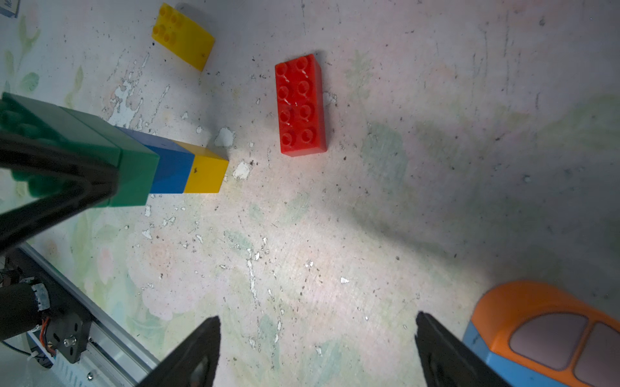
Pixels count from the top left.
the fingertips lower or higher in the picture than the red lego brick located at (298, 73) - Lower.
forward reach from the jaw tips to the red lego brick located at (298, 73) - 4.8 in.
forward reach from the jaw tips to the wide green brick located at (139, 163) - 2.1 in.
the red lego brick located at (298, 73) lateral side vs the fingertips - Left.
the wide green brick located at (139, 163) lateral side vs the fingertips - Left.
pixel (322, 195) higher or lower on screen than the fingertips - Higher.
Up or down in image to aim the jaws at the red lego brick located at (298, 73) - Up.
